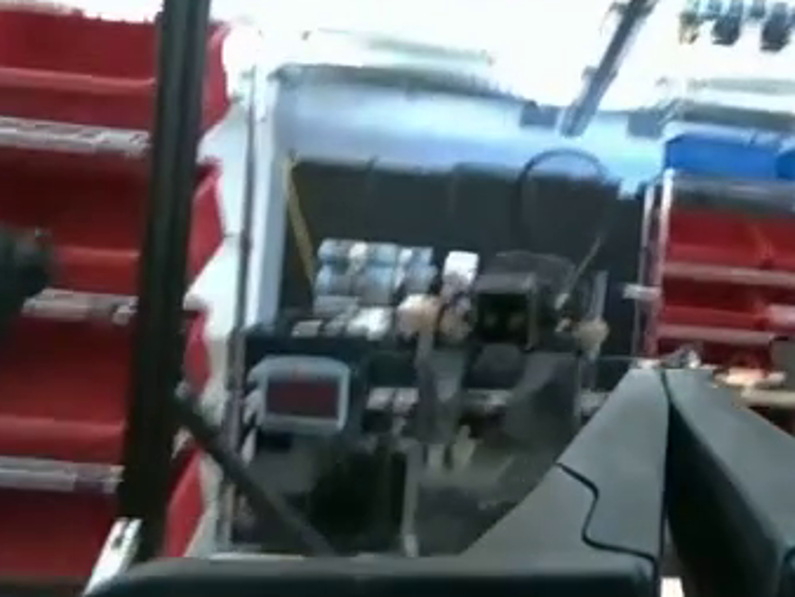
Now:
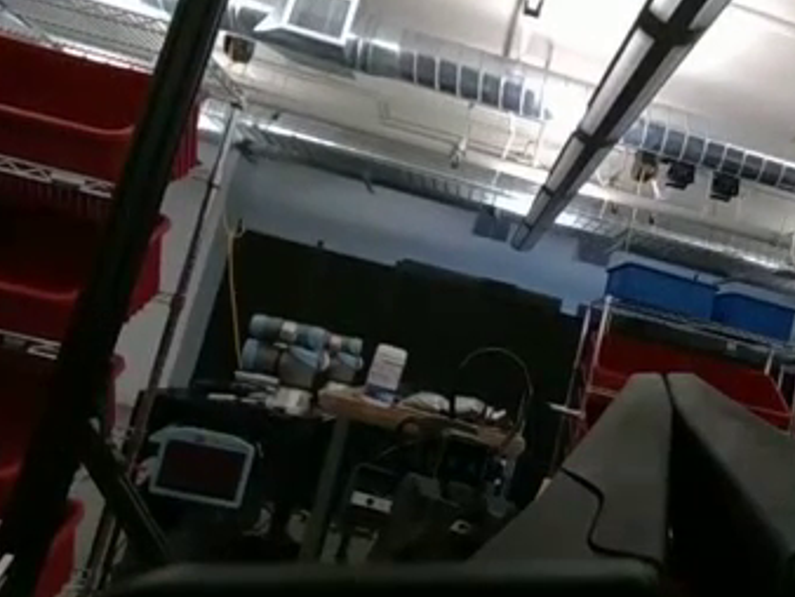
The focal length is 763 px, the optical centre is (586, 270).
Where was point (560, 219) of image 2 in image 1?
[608, 98]
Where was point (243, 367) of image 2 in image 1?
[321, 293]
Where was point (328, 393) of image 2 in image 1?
[406, 309]
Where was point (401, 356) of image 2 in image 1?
[471, 260]
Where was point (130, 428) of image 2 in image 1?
[229, 366]
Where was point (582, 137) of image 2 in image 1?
[619, 8]
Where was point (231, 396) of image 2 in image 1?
[317, 321]
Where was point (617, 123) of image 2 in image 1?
out of view
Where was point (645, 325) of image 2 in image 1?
[709, 194]
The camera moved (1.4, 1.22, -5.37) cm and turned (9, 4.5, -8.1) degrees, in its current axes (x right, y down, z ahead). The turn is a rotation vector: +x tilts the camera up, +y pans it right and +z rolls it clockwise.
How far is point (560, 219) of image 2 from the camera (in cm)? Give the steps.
Match in image 1: (608, 98)
Lens distortion: small
With the camera's turn undone = (608, 98) rotated by (-9, -4.5, 8.1) degrees = (563, 221)
Disparity in x = 563 - 560 = 3 px, too small to triangulate
Depth ~ 494.6 cm
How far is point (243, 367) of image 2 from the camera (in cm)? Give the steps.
Match in image 1: (321, 293)
Lens distortion: small
With the camera's turn undone = (321, 293) rotated by (-9, -4.5, 8.1) degrees = (238, 373)
Disparity in y = 373 - 367 = 6 px, too small to triangulate
Depth ~ 268.4 cm
